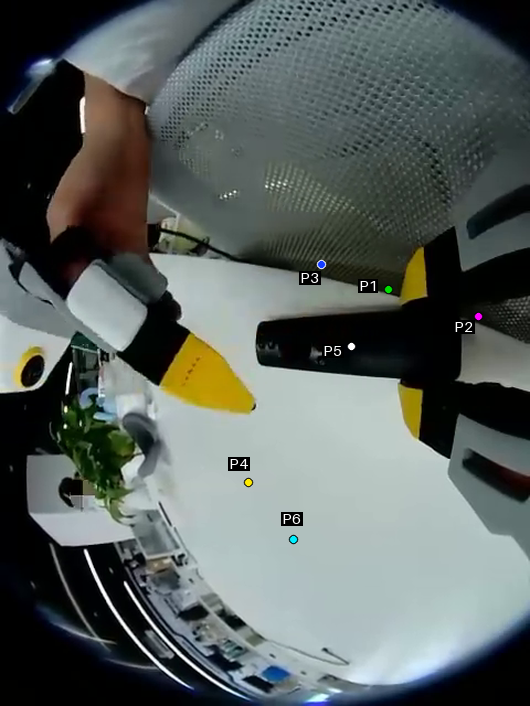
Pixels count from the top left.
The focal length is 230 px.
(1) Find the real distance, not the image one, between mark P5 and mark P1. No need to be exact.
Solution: Approximately 5 cm.
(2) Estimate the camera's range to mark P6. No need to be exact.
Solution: Approximately 18 cm.
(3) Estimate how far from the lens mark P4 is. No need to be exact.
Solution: Approximately 23 cm.
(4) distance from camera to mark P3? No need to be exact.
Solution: Approximately 18 cm.
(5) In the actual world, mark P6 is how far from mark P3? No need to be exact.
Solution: Approximately 28 cm.
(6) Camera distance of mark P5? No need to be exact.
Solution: Approximately 12 cm.
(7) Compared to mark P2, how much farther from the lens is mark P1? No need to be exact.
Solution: Approximately 5 cm.
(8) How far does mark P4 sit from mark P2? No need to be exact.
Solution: Approximately 27 cm.
